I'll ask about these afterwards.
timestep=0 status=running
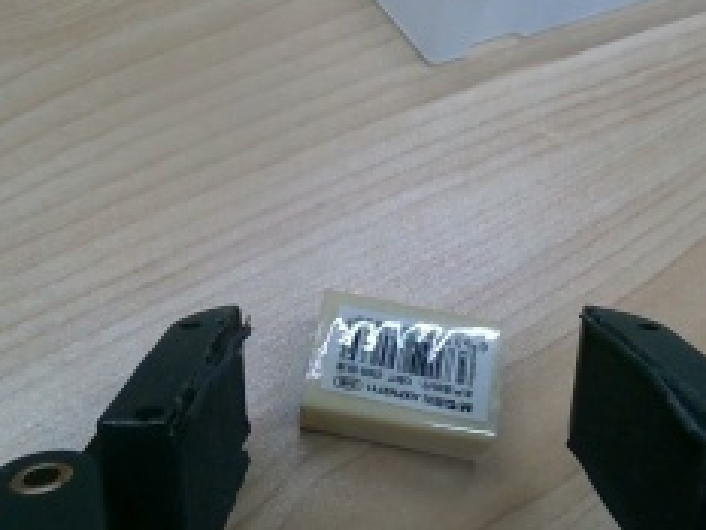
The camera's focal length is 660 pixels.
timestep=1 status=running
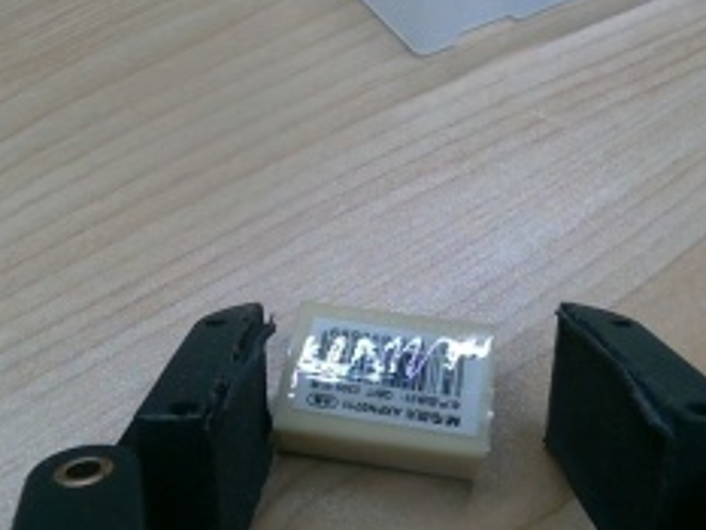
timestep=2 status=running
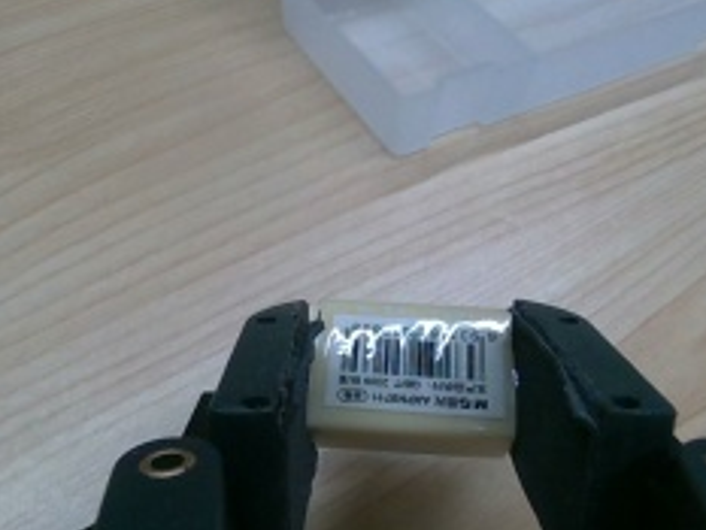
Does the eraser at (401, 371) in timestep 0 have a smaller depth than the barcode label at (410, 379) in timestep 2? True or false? False.
